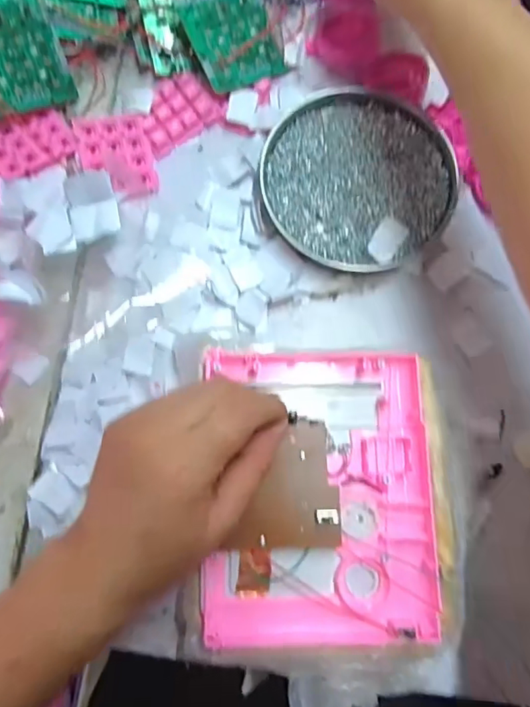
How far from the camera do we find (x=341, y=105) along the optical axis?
0.384m

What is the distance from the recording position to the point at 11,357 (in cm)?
33.7

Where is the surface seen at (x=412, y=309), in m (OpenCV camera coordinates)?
(0.104, -0.032, 0.378)

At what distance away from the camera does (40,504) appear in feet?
1.117

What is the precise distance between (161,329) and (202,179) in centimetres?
11.7

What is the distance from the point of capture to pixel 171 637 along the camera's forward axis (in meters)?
0.341

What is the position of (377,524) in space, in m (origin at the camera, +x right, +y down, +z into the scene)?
(0.067, 0.102, 0.325)

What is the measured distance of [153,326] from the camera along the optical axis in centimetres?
36.4

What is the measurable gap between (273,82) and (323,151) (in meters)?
0.068

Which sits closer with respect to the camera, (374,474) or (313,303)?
(374,474)

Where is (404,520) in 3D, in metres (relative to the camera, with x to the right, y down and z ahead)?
(0.083, 0.099, 0.324)

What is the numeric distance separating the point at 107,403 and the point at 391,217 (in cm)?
23.4

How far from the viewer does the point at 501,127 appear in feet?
0.852

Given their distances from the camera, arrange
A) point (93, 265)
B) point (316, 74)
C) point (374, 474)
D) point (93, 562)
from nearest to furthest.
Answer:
point (93, 562) → point (374, 474) → point (93, 265) → point (316, 74)

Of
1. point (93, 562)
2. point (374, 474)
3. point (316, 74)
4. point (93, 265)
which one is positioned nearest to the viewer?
point (93, 562)

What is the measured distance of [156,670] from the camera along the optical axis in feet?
1.430

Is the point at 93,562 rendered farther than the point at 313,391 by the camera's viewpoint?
No

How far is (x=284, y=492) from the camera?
313mm

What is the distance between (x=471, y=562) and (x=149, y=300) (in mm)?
274

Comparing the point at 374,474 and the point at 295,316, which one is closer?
the point at 374,474

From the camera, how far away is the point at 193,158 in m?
0.387

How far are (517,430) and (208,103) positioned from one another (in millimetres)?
318
